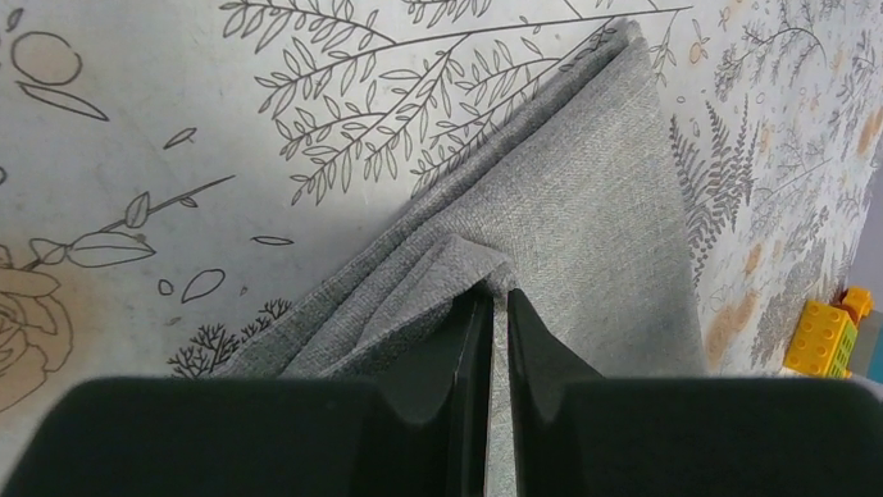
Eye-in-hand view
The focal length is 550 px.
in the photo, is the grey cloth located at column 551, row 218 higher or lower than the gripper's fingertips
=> higher
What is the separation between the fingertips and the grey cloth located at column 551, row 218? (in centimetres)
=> 2.9
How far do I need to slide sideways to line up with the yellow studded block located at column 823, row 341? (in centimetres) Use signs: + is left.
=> -27.8
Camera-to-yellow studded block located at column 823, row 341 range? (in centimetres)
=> 47.1
